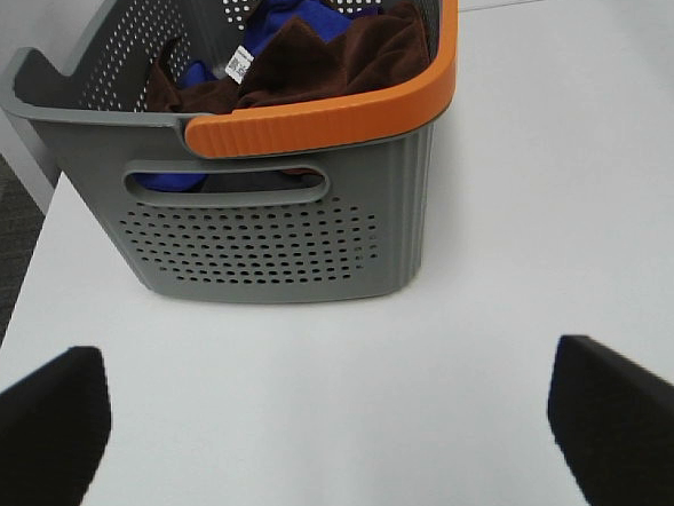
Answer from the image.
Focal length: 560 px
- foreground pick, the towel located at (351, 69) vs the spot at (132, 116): The spot at (132, 116).
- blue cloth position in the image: (328, 10)
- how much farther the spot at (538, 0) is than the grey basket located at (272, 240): 0.320 metres.
